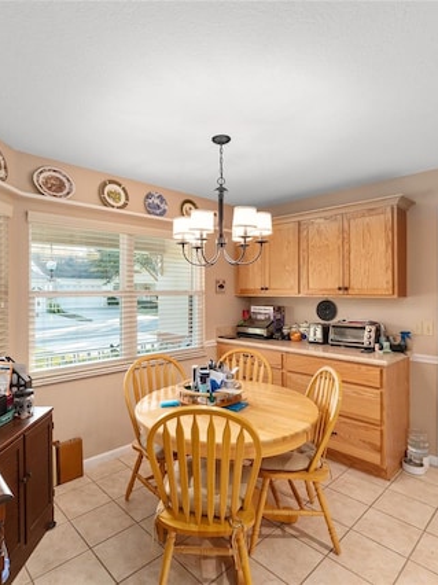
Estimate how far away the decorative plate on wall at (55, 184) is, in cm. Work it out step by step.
Edge pixels: (32, 184), (74, 184)
True span ≈ 32.7 cm
Span in the image = 74 - 32 = 42 px
Focal length ≈ 340 px
Distance = focal length * true span / span in the image = 340 * 32.7 / 42 = 264.7 cm
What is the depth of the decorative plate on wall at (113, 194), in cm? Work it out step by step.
Edge pixels: (98, 194), (128, 194)
True span ≈ 26.6 cm
Span in the image = 128 - 98 = 30 px
Distance = focal length * true span / span in the image = 340 * 26.6 / 30 = 301.5 cm
